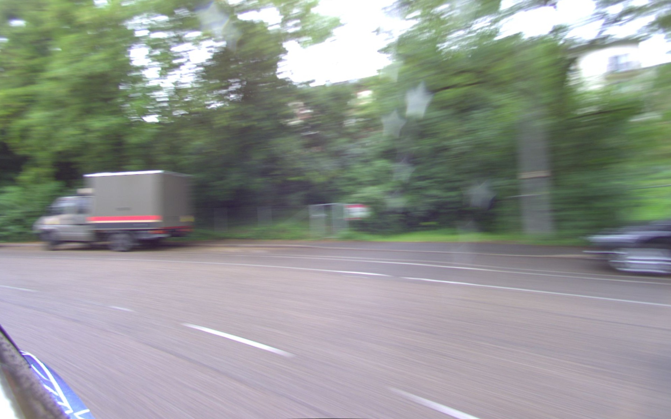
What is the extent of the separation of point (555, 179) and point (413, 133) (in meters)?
4.96

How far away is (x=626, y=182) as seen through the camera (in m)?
9.18

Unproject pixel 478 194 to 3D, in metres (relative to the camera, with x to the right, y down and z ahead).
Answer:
(7.35, -0.68, 17.27)

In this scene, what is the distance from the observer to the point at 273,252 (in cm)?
1276

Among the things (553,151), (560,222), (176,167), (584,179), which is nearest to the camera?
(584,179)

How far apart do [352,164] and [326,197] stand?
121 inches

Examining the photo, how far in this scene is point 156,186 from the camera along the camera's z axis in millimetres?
13210

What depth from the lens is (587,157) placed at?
38.3 feet

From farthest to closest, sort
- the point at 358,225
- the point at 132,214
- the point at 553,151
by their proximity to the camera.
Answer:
the point at 358,225, the point at 132,214, the point at 553,151

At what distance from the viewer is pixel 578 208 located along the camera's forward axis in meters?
10.2

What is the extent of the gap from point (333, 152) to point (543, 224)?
14.8 meters

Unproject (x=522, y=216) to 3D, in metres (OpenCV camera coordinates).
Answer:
(7.06, 0.29, 12.82)

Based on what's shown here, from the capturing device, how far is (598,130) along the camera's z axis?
11.1 m

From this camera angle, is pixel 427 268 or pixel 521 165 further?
pixel 521 165

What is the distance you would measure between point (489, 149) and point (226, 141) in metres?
11.9

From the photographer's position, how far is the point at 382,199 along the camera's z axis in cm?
1577

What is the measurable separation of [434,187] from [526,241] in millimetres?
8175

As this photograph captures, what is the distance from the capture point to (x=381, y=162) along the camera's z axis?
60.5ft

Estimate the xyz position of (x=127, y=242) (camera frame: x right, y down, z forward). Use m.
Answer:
(-7.95, 1.28, 13.62)

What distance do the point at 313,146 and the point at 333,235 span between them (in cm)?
613

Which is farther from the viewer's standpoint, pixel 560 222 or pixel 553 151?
pixel 553 151

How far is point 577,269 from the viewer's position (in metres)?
7.37

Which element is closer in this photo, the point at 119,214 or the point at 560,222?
the point at 560,222
